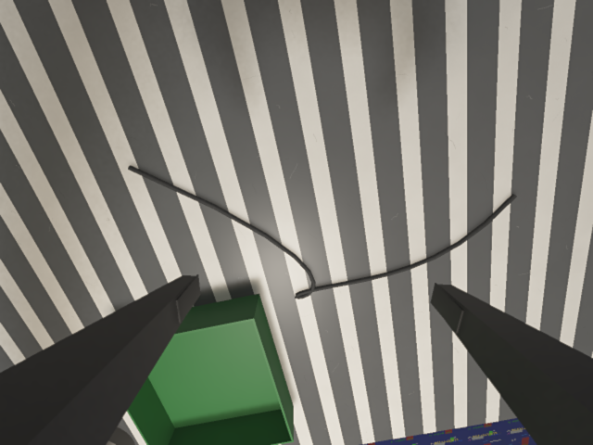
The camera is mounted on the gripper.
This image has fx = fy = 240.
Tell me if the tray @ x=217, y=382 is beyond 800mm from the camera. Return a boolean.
False
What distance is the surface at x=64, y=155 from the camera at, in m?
0.232m.
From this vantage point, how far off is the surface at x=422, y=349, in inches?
12.3in.
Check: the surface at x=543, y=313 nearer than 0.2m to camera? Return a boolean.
False
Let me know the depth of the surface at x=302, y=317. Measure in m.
0.293m.
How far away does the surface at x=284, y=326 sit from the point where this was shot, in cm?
29.6cm.
